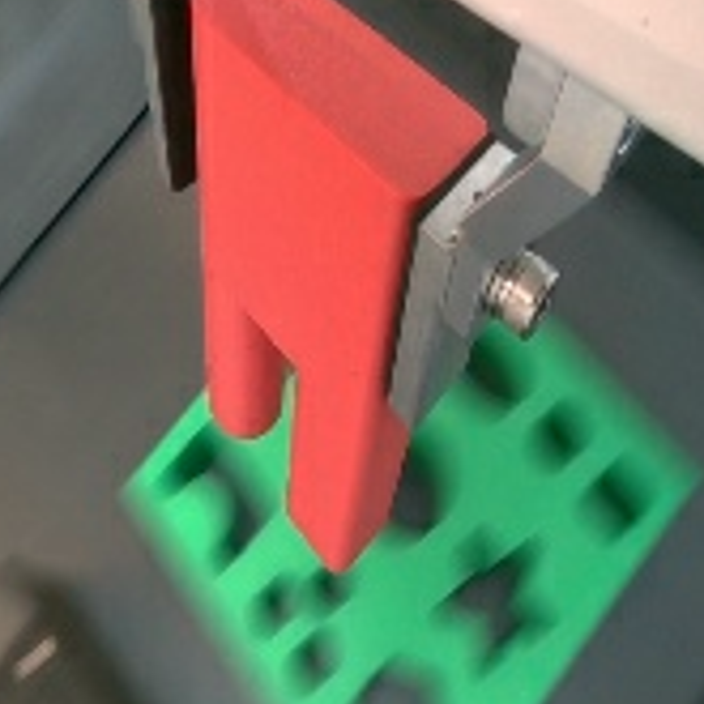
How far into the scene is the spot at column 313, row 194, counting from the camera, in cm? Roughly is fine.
I'd estimate 12 cm.
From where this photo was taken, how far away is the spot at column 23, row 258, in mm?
I'd estimate 496 mm.
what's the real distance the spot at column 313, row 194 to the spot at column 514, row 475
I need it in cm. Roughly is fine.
About 30 cm.
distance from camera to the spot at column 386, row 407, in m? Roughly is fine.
About 0.14 m.
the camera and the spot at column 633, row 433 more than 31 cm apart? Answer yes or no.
Yes
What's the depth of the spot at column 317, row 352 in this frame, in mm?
About 142 mm.
